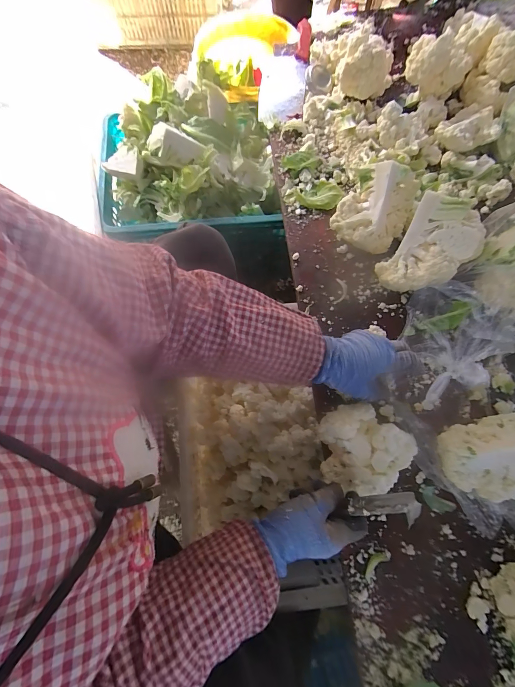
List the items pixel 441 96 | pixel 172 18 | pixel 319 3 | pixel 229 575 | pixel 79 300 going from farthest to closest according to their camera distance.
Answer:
pixel 319 3, pixel 172 18, pixel 441 96, pixel 229 575, pixel 79 300

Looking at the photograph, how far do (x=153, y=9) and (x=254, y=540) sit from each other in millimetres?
1473

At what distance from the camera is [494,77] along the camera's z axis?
53.8 centimetres

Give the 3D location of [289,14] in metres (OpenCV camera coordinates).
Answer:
(0.085, -0.887, 0.812)

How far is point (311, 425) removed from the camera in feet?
1.94

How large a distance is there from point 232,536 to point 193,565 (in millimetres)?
47

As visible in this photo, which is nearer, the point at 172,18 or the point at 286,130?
the point at 286,130

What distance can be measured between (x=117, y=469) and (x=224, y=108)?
2.439ft

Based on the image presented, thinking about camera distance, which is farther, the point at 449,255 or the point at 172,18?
the point at 172,18

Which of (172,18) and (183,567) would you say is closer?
(183,567)

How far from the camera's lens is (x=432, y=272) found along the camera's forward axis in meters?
0.42

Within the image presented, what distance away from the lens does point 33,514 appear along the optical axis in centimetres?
13.2

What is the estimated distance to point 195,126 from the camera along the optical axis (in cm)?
64.6

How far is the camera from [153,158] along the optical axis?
64.1 centimetres

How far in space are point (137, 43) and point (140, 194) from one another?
865mm

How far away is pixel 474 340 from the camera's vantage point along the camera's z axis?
417 mm

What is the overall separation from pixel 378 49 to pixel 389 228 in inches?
13.01

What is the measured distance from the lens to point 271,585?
29.5 centimetres

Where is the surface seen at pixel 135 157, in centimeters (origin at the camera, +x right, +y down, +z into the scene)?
(-25.5, -38.9, 63.1)

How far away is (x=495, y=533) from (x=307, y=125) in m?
0.74

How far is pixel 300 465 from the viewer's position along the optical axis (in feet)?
1.94

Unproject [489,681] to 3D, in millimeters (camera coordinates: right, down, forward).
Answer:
(283, 412, 367)

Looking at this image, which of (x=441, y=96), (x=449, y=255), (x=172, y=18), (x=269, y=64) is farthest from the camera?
(x=172, y=18)
